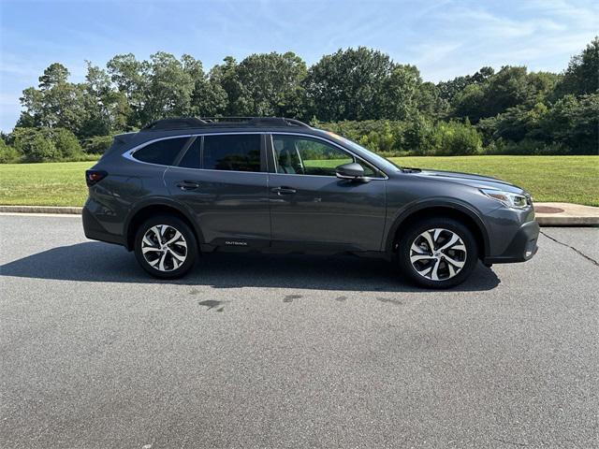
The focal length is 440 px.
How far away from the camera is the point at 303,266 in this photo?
5.75m

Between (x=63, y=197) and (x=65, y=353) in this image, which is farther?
(x=63, y=197)

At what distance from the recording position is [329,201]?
15.6 ft

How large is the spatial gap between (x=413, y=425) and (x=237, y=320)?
197 centimetres

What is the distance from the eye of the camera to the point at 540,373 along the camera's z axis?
10.1 feet

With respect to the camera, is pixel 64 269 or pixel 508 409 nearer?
pixel 508 409

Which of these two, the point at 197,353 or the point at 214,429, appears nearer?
the point at 214,429

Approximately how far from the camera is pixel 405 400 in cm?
278

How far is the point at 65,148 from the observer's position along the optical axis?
55156mm

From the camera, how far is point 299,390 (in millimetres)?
2908

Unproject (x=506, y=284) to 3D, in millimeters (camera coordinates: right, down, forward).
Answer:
(2327, 678, 4930)

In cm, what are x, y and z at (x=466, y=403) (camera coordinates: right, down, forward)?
(104, 112, 274)

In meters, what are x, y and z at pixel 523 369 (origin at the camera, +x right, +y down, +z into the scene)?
(1.60, 1.03, 3.13)

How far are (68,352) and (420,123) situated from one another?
39.7 m

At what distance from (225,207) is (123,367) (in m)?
2.19

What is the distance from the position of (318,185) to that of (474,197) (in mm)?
1647

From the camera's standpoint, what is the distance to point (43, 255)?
6.55m

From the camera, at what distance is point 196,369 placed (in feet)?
10.5

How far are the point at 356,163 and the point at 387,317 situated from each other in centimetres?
172

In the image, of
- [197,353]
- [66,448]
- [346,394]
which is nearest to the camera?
[66,448]

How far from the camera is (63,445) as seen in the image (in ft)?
8.00

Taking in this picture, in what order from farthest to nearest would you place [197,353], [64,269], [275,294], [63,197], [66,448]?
1. [63,197]
2. [64,269]
3. [275,294]
4. [197,353]
5. [66,448]

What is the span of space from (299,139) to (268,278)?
168 centimetres
